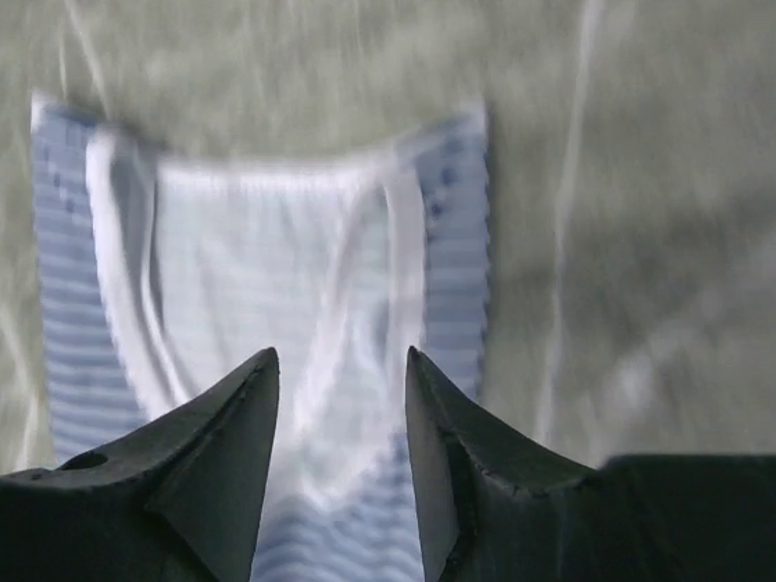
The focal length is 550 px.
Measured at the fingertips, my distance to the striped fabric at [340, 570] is 126 mm.
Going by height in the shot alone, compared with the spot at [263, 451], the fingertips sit higher.
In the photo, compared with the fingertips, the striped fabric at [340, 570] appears lower.
